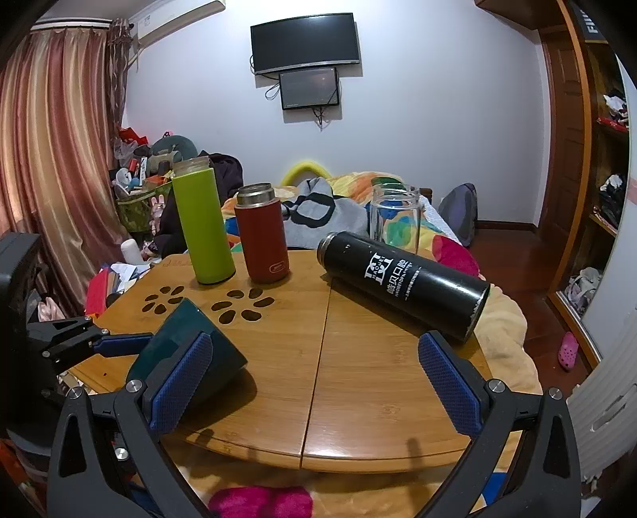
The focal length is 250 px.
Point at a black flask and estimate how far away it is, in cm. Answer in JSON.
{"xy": [402, 287], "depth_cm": 22.3}
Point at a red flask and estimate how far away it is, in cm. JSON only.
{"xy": [263, 235], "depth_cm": 30.2}
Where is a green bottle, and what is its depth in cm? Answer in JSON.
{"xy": [203, 227], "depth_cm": 31.1}
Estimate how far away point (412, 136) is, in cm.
151.9
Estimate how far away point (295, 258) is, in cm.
39.9
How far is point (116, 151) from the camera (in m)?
1.468
